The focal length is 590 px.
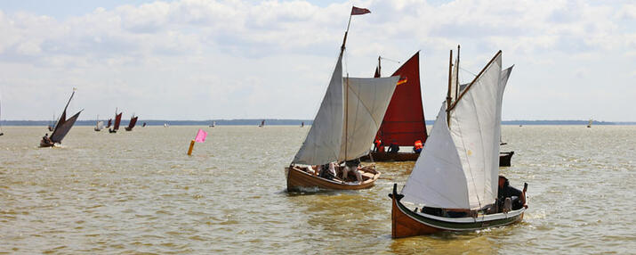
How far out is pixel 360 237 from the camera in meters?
20.6

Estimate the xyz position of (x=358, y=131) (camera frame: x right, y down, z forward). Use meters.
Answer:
(2.29, 0.23, 33.84)

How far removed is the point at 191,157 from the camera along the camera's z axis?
6388 cm

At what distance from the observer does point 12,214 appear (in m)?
24.7

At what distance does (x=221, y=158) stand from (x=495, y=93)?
1791 inches

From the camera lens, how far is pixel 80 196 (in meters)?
30.3

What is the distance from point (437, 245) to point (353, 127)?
1512cm

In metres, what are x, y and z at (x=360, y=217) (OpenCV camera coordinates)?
(1.77, 3.73, 24.44)

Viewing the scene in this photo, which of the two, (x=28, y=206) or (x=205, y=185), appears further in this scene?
(x=205, y=185)

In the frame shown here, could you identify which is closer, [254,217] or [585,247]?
[585,247]

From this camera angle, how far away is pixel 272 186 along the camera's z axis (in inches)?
1391

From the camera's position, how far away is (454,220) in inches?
789

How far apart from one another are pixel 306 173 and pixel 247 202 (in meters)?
3.52

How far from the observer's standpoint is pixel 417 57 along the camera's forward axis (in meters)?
49.1

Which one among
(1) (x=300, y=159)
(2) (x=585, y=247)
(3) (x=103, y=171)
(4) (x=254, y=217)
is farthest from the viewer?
(3) (x=103, y=171)

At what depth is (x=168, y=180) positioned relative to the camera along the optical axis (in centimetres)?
3881

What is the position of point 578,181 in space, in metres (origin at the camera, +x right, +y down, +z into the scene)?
(16.92, 3.49, 38.34)

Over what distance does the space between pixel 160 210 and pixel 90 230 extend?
15.5ft

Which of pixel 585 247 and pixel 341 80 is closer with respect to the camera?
pixel 585 247

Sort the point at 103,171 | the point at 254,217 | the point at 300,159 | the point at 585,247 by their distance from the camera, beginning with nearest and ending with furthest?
the point at 585,247 → the point at 254,217 → the point at 300,159 → the point at 103,171

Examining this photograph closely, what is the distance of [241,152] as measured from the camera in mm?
76125

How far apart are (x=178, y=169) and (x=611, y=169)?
34.6m

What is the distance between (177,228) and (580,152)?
65.3m
